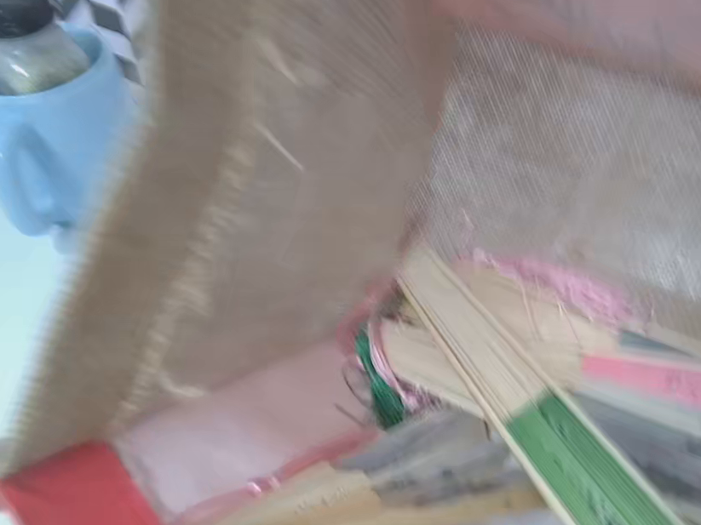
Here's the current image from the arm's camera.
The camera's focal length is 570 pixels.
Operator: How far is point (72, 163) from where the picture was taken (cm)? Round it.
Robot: I'd estimate 36 cm.
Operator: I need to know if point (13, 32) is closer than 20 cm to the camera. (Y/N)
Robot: N
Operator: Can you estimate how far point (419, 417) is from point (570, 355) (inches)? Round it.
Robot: Roughly 3 in in a straight line.
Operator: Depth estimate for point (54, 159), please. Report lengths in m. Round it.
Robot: It's 0.35 m away.
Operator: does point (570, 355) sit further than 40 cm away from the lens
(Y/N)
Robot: N
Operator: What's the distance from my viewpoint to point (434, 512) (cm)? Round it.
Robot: Point (434, 512) sits about 24 cm away.
